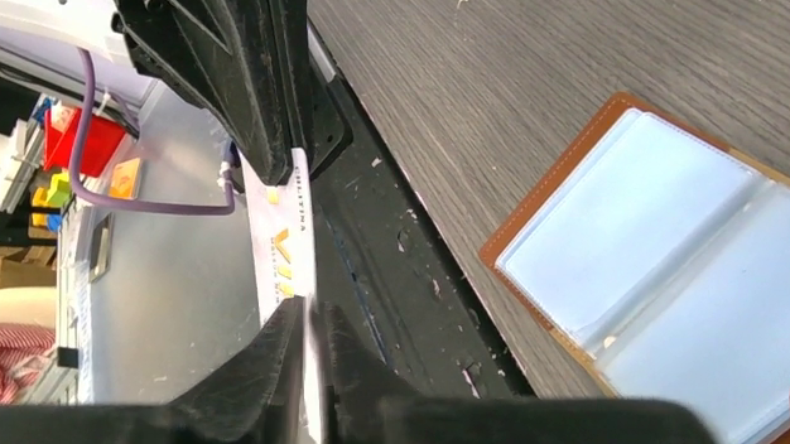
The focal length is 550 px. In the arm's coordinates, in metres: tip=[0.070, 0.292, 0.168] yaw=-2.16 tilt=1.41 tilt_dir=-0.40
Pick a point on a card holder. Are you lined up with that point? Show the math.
Card holder: pixel (665, 250)
Going straight down, the gripper lands at: (569, 386)
Error right in the picture ≈ 0.054 m
Error up in the picture ≈ 0.045 m
Picture right, in the arm's axes = (cos(yaw), sin(yaw)) = (cos(-2.16), sin(-2.16)) = (-0.556, -0.831)
Picture up, in the arm's axes = (-sin(yaw), cos(yaw)) = (0.831, -0.556)
Move = error right × picture right + error up × picture up = 0.054 × (-0.556, -0.831) + 0.045 × (0.831, -0.556) = (0.007, -0.070) m
New position = tip + move = (0.070, 0.292) + (0.007, -0.070) = (0.077, 0.222) m
Distance to move = √(0.007² + (-0.070)²) = 0.070 m
Lined up (within 0.02 m)? 0.070 ≥ 0.02, so no
